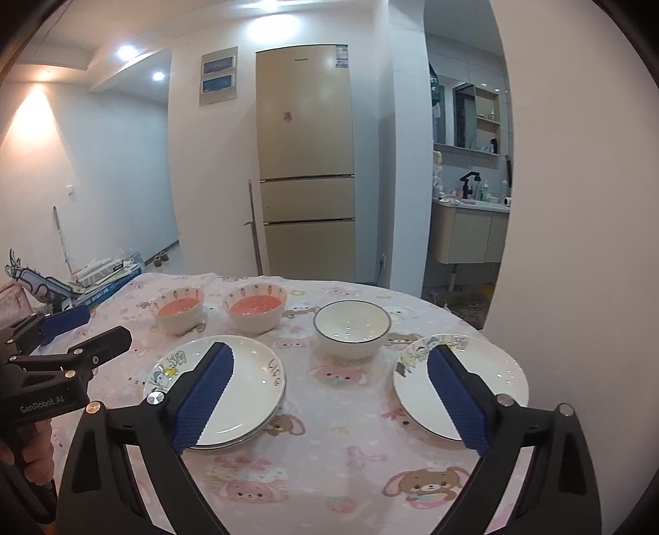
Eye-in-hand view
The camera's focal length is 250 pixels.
Q1. Compute the depth of point (356, 154) in camera coordinates.
1. 0.79 metres
2. 1.72 metres
A1. 2.

Q2. Which one is more distant from the lens: point (252, 69) or point (117, 319)?
1. point (117, 319)
2. point (252, 69)
A2. 2.

Q3. If I drew a straight line from point (252, 69) to point (503, 112), how long would it be?
1. 4.04 metres
2. 2.10 metres
A3. 2.

Q4. So how far away from us is point (232, 202) in this picture?
1. 3.90 metres
2. 18.31 metres
3. 8.45 metres
4. 1.80 metres
A4. 4.

Q5. Give the depth of point (416, 205) relative to the camera.
1. 0.66 metres
2. 0.97 metres
3. 1.43 metres
A5. 3.

Q6. What distance is point (384, 262) from the camera at?
1. 1.76 metres
2. 2.95 metres
A6. 1.

Q7. Checking: how far is point (503, 112) from my camera right now?
1. 1.45 metres
2. 0.69 metres
A7. 1.

Q8. In the actual world, point (356, 154) is how far from point (384, 262)?
1. 0.83 metres
2. 0.41 metres
A8. 1.

